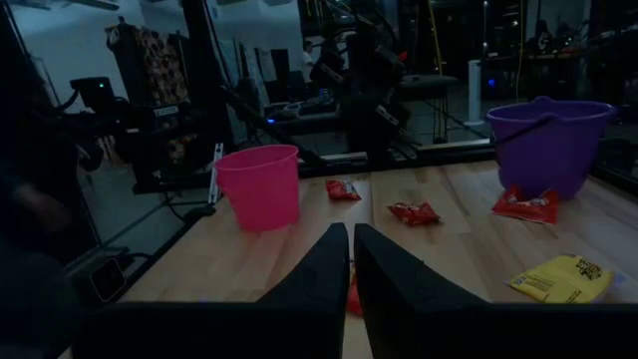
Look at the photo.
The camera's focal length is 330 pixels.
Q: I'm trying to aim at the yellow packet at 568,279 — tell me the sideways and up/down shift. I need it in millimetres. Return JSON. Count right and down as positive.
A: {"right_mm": 231, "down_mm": 145}
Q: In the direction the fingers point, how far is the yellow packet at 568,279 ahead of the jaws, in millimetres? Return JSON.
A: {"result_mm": 165}
